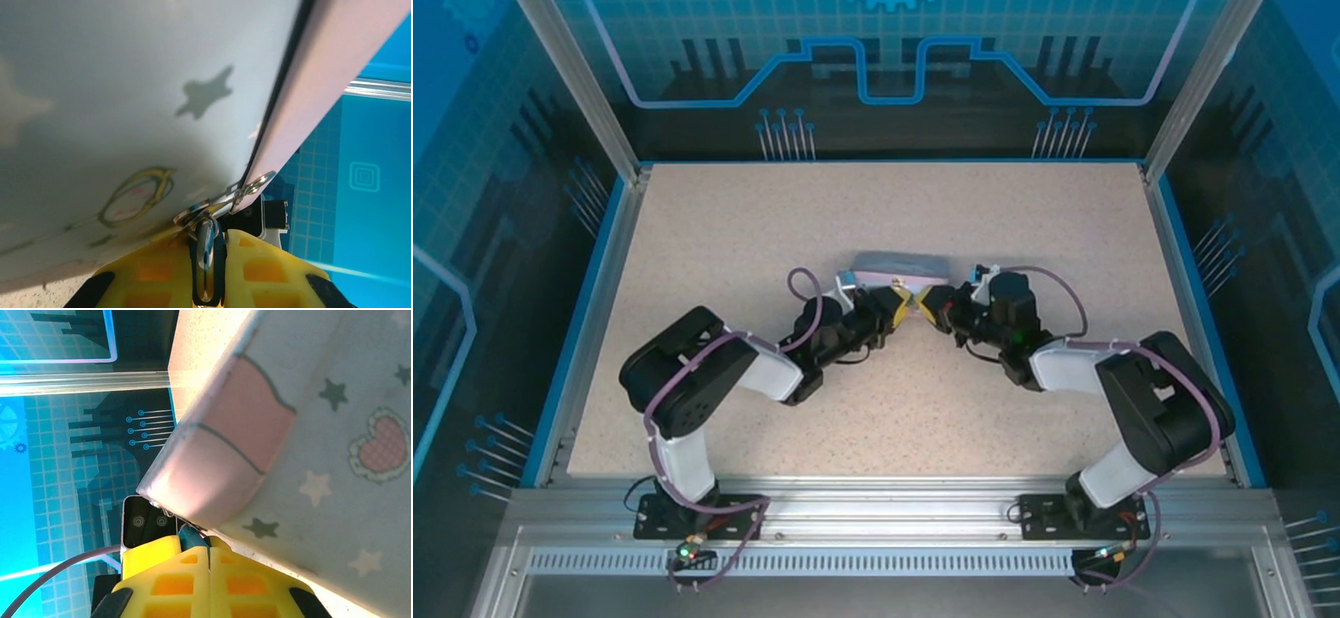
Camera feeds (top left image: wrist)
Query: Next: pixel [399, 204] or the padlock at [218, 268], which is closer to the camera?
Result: the padlock at [218, 268]
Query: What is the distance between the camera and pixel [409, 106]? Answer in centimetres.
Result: 69.7 centimetres
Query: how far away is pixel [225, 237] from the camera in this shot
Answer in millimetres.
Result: 85 millimetres
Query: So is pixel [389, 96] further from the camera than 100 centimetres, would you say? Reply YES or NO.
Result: NO
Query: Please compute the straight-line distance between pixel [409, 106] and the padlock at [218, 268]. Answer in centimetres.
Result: 86.7 centimetres
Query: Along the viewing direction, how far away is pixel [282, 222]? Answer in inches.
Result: 7.8 inches
